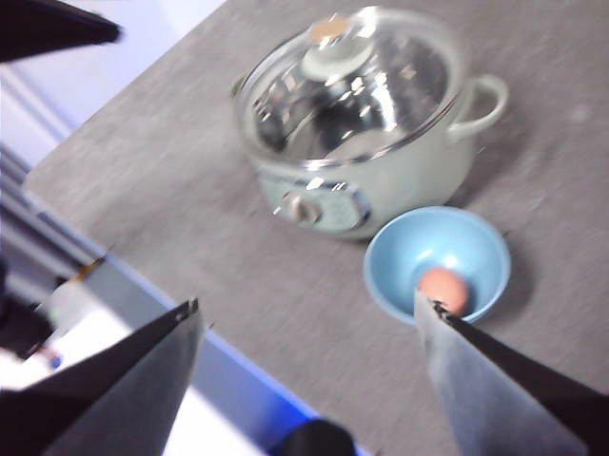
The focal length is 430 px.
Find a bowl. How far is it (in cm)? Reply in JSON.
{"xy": [437, 260], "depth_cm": 42.4}
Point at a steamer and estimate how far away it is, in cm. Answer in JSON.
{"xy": [366, 124], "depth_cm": 53.6}
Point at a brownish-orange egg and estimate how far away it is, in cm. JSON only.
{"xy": [444, 290], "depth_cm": 37.8}
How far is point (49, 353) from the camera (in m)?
0.525
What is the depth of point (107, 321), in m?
0.532
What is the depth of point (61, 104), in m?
1.369
